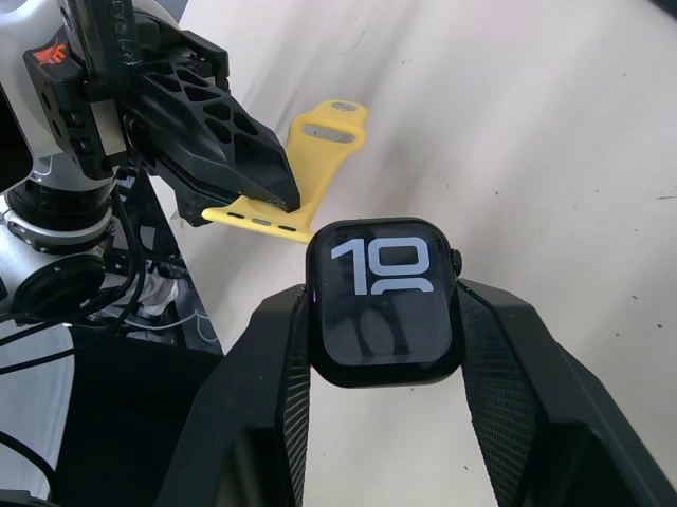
Compute the depth of the strap near <307, 170> in camera coordinates. In mm, please. Roughly is fine. Number only.
137
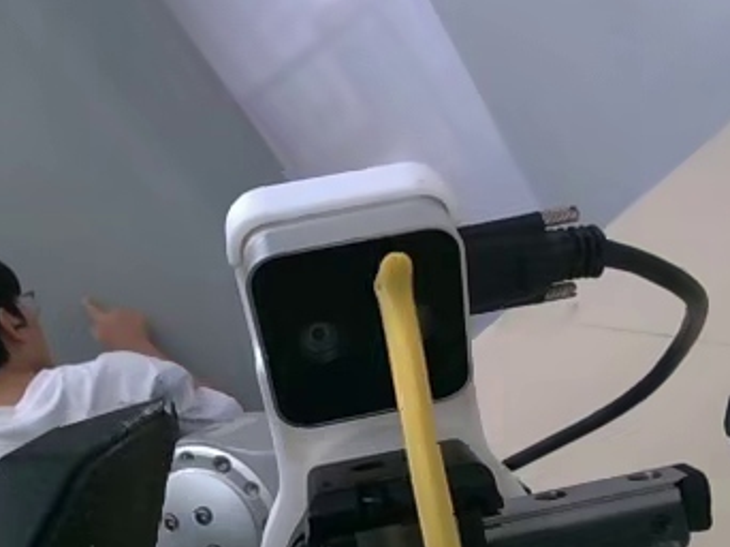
Compute the depth of point <86, 456> in camera coordinates. In mm, please. Roughly is fine. Number only.
76
